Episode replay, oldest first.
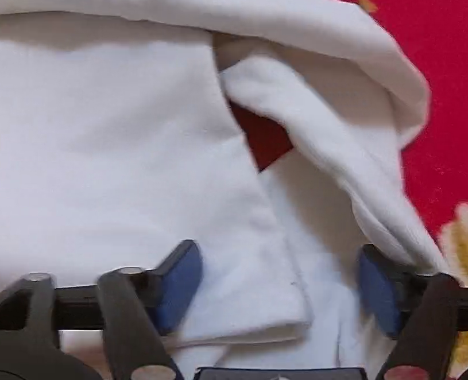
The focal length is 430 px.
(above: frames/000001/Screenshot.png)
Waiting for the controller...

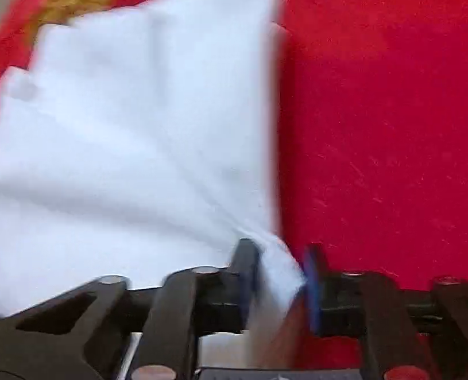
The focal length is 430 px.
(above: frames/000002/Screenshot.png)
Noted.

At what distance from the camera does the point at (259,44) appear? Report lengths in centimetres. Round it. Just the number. 20
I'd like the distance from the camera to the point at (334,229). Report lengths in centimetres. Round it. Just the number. 19
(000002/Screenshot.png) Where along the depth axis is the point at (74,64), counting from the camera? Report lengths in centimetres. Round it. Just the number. 24
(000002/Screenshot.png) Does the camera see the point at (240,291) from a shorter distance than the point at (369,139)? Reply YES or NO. YES.
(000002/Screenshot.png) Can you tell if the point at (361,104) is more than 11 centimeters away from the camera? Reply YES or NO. YES.
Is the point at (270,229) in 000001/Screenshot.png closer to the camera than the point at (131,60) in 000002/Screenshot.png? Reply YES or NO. YES.
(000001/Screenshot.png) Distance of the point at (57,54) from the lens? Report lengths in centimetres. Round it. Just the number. 21
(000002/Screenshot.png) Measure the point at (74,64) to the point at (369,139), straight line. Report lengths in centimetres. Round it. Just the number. 18
